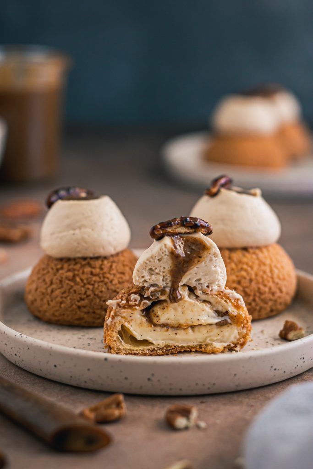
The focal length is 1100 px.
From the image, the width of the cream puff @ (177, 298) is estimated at 6.5 cm.
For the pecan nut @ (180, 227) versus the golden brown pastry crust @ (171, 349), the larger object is the golden brown pastry crust.
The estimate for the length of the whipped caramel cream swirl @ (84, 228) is 4.3 cm.
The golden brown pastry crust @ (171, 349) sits 49.0 cm from the camera.
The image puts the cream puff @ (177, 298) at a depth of 48.4 cm.
